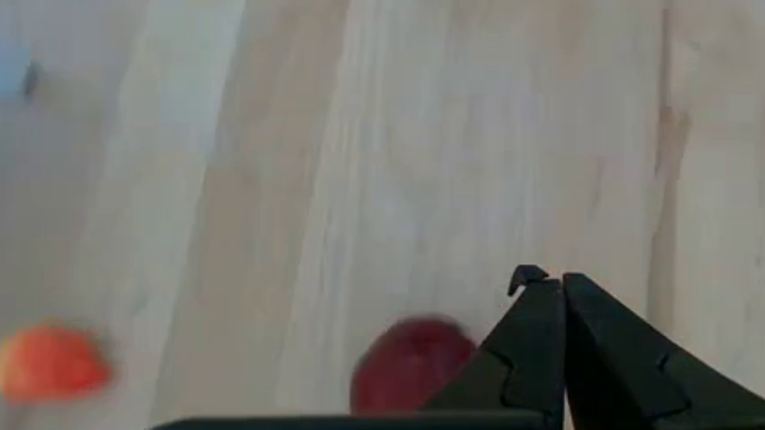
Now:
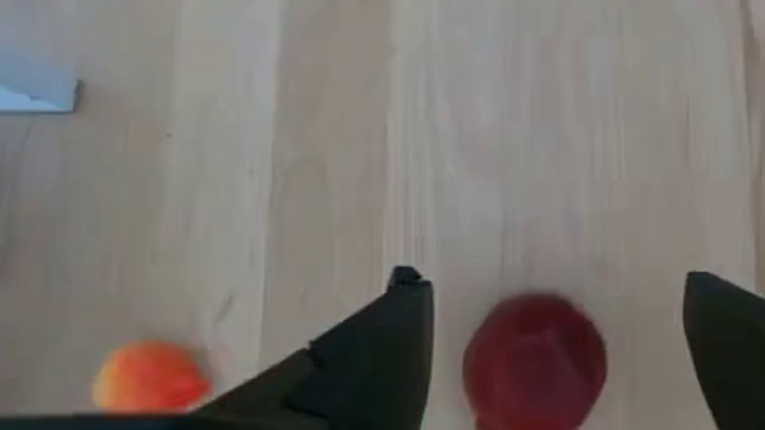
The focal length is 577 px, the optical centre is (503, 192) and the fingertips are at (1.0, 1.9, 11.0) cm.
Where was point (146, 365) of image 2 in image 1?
[46, 347]
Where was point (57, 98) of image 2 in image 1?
[8, 82]
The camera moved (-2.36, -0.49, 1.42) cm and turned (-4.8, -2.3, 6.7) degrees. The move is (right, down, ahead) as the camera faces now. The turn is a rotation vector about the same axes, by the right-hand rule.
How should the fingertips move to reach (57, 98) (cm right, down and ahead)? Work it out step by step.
Match in image 1: (8, 82)
Lens distortion: small, but the point shifts too little to triangulate reliably
Estimated depth ≈ 23.1 cm
Right of the camera ≈ -18.1 cm
Down from the camera ≈ -3.8 cm
From the fingertips = (right, down, depth) - fingertips = (-18.1, -3.8, 23.1) - (1.0, 1.9, 11.0) = (-19.1, -5.7, 12.1) cm
Would the fingertips close on that exact spot? no
